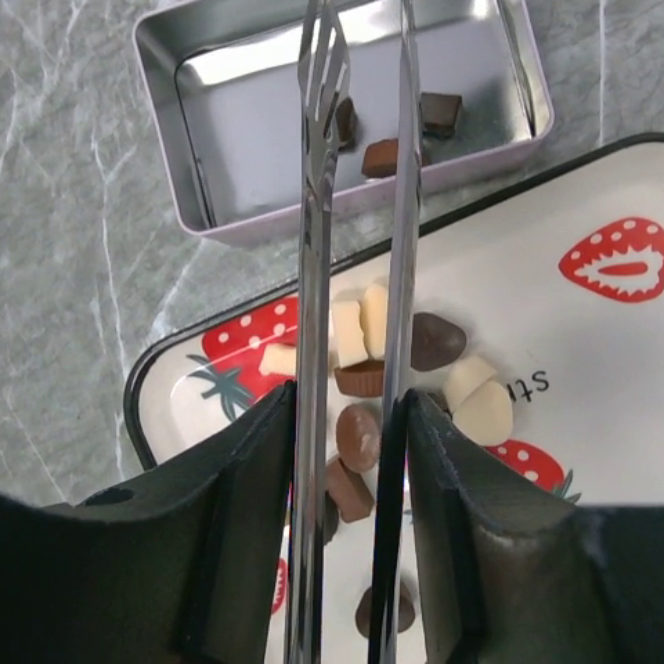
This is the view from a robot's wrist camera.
How far from the tips of my gripper is the white strawberry-print tray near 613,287, in m? Round it. Just the number. -> 0.20
After going 0.06 m forward, am I still short of the chocolate near 437,339? Answer yes or no. -> Yes
From the wrist camera, does the chocolate near 437,339 show up left or right of the gripper? -> right
